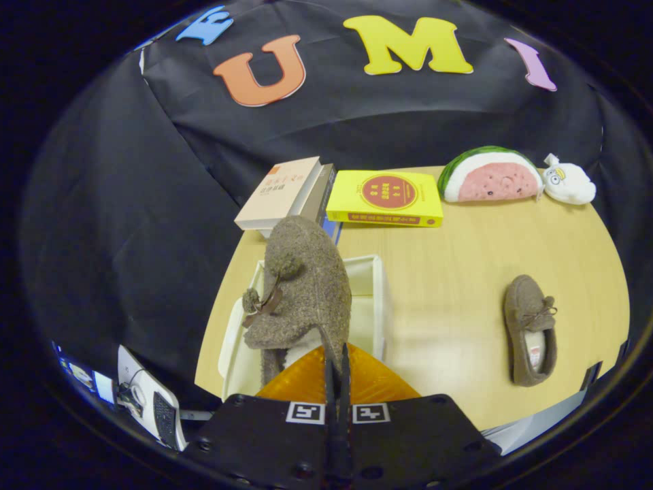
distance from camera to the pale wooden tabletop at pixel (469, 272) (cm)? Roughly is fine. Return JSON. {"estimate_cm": 36}
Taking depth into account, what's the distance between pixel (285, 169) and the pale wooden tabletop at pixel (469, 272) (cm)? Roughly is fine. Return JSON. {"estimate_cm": 60}
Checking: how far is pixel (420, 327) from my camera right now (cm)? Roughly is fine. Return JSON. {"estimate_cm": 33}
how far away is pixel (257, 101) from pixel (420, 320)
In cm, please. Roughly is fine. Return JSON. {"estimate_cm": 90}
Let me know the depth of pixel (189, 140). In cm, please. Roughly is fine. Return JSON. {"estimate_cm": 72}
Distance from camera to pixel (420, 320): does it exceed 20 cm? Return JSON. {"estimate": true}
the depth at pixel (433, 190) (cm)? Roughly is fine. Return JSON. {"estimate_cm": 49}
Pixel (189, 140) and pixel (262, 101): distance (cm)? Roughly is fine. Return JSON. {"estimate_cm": 40}
